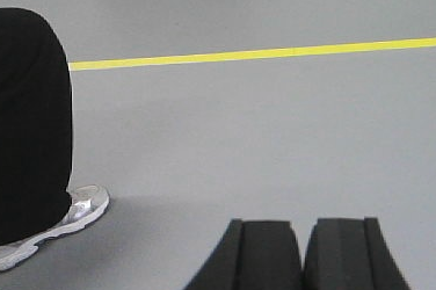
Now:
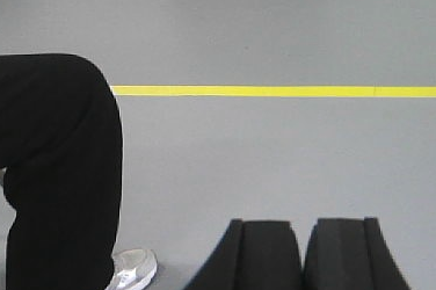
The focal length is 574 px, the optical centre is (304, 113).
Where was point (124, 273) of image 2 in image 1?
[80, 203]
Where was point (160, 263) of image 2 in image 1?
[112, 197]
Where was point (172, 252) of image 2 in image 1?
[120, 186]
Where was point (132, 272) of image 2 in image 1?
[87, 202]
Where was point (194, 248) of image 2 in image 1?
[141, 184]
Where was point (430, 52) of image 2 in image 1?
[341, 17]
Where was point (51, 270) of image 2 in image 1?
[16, 199]
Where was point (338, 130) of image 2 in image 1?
[262, 84]
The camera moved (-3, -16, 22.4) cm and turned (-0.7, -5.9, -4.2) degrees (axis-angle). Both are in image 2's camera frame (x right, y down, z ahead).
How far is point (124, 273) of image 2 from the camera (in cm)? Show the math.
Same point in image 1: (80, 203)
Lens distortion: small
Corrected for the turn = (80, 203) rotated by (0.7, 5.9, 4.2) degrees = (141, 179)
Shift in y = 179 - 273 = -94 px
Pixels from centre = 179 - 113 = 66 px
Depth = (focal length · move down - pixels from centre · move ahead) / shift = (574 · (-16) - 66 · 22.4) / (-94) = (-9184 - 1478.4) / (-94) = -10662.4 / (-94) = 113.4 cm
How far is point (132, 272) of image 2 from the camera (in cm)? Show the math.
Same point in image 1: (87, 202)
Lens distortion: small
Corrected for the turn = (87, 202) rotated by (0.7, 5.9, 4.2) degrees = (147, 179)
Shift in y = 179 - 272 = -93 px
Pixels from centre = 179 - 113 = 66 px
Depth = (focal length · move down - pixels from centre · move ahead) / shift = (574 · (-16) - 66 · 22.4) / (-93) = (-9184 - 1478.4) / (-93) = -10662.4 / (-93) = 114.6 cm
